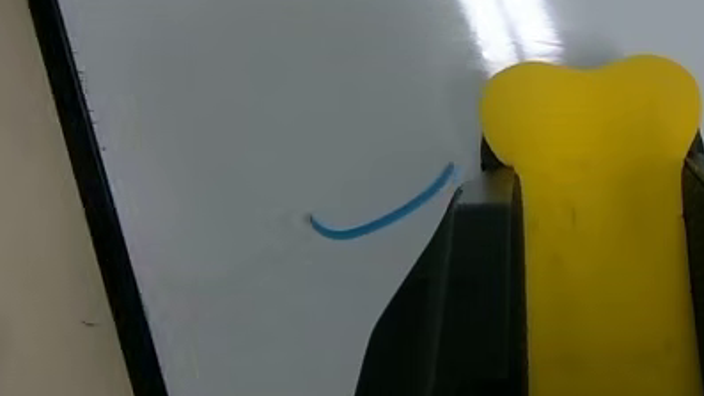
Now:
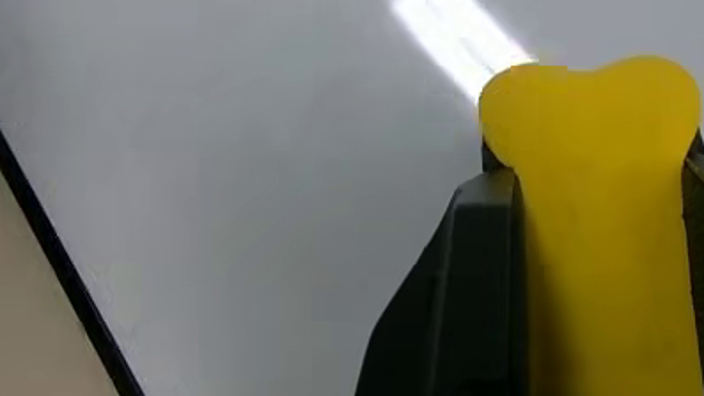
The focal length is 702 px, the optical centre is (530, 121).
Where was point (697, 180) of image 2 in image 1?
on the gripper
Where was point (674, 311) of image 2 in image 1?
moved
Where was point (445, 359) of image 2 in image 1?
on the gripper
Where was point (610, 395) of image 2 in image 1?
moved
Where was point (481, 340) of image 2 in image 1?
on the gripper
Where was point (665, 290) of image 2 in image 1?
moved
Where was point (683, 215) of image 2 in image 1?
on the gripper
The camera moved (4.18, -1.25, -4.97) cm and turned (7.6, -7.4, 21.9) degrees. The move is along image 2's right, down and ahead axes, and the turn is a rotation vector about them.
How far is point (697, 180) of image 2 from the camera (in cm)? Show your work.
Same point in image 1: it moves with the camera, so can't triangulate
Estimated depth ≈ 9.1 cm
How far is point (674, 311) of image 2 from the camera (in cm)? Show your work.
Same point in image 1: it moved, so can't triangulate
Estimated depth ≈ 9.2 cm
